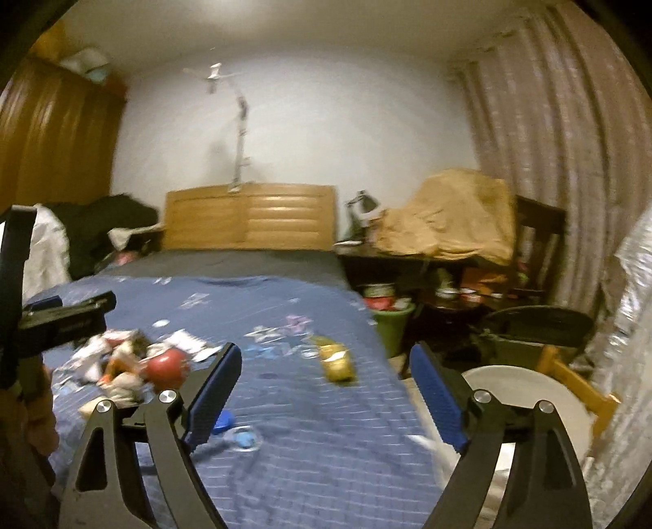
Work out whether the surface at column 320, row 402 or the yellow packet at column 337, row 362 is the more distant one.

The yellow packet at column 337, row 362

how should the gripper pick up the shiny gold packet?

gently, without squeezing it hard

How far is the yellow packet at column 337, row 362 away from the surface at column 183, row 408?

Around 30 cm

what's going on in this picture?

a gripper with two dark jaws is facing a bedroom with a blue-covered bed that has assorted items lying on it, next to a cluttered desk and a curtain.

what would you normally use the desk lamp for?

it's for lighting up a work area so you can read or write.

